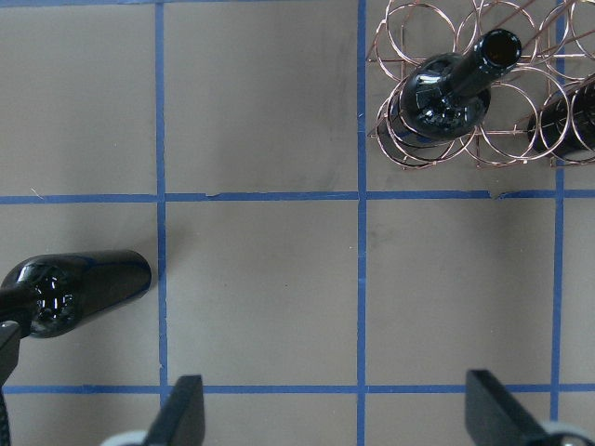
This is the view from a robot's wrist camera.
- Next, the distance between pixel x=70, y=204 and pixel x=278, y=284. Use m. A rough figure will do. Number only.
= 0.27
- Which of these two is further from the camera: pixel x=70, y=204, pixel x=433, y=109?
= pixel x=70, y=204
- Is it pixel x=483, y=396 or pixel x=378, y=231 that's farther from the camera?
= pixel x=378, y=231
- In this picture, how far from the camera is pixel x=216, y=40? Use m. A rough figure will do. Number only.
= 0.52
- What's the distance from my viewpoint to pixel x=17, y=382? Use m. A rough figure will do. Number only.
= 0.54
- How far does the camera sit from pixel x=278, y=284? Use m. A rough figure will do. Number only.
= 0.53
